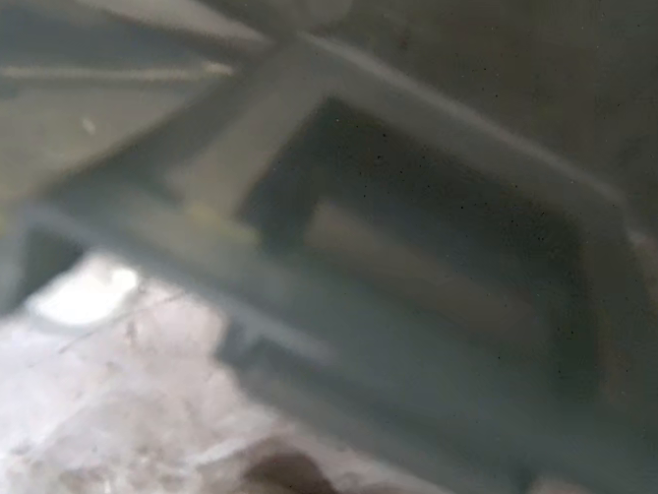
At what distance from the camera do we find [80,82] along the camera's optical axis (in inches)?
3.29

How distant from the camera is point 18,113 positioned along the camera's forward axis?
87mm

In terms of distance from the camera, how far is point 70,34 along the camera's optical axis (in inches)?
3.20

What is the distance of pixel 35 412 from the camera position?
0.11 metres

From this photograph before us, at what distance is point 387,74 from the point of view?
2.92 inches

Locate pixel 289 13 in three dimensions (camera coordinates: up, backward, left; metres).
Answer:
(0.024, -0.074, 0.004)

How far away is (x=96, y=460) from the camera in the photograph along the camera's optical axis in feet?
0.35

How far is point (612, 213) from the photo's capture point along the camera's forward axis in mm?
72

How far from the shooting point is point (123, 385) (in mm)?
100

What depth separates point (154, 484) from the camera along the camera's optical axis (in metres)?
0.11
